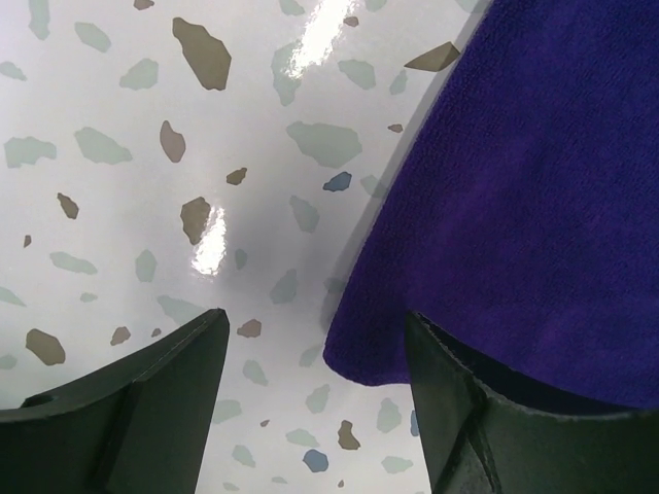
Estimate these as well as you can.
### Please report the distance between the lens and the spot at (166, 256). A rough figure will do.
159 millimeters

### Please report the distance between the lens and the spot at (517, 86). A rough figure will do.
135 millimeters

### Please report the distance between the lens and the spot at (11, 331). A rough figure will do.
169 millimeters

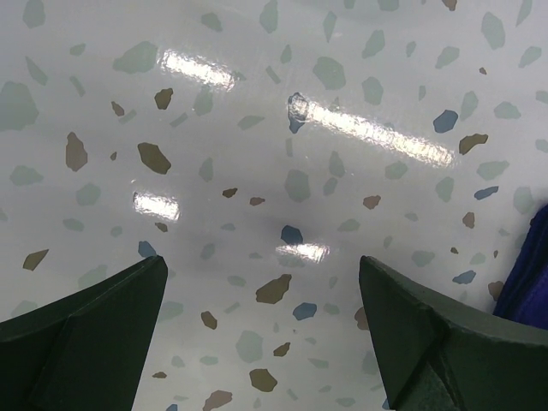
### Please report the distance between the lens and the spot at (89, 376). A rough figure will do.
87 millimeters

### Please report the distance between the lens and the spot at (140, 169). A rough figure will do.
188 millimeters

### Please report the distance between the lens and the spot at (420, 138). A rough figure will do.
198 millimeters

